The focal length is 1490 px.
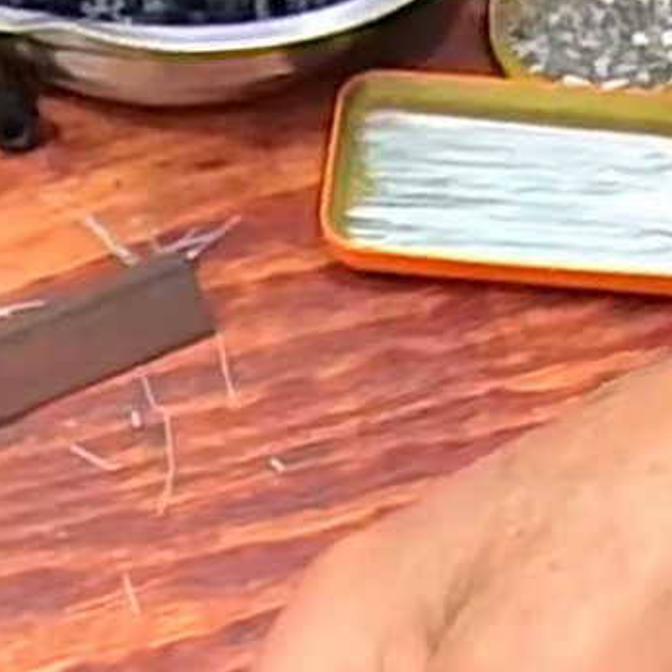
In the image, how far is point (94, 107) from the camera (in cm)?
53.8

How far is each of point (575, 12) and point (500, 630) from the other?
0.391 m

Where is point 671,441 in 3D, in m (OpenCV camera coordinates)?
(0.047, 0.015, 0.207)

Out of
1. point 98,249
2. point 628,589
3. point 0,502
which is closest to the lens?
point 628,589

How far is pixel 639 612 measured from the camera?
0.200m

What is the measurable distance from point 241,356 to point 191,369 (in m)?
0.017

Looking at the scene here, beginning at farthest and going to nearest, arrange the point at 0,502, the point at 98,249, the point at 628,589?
the point at 98,249 > the point at 0,502 > the point at 628,589

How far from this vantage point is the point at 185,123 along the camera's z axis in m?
0.537

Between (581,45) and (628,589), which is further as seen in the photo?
(581,45)

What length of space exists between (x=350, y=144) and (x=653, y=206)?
106 mm

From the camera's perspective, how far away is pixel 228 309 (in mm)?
493

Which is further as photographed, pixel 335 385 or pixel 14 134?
pixel 14 134

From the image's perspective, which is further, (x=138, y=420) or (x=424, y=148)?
(x=424, y=148)

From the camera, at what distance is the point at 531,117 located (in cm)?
53.4

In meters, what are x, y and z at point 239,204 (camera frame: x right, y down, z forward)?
(-0.032, -0.044, 0.521)

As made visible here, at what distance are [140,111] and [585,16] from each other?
16.5cm

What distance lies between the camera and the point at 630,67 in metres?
0.545

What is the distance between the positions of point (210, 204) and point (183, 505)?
11.5cm

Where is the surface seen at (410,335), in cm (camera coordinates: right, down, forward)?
(2.4, 0.0, 48.8)

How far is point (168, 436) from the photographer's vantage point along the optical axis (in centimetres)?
47.2

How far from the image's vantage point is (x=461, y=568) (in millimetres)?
219

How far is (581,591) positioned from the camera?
0.204m

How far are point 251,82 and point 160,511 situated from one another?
0.540 ft
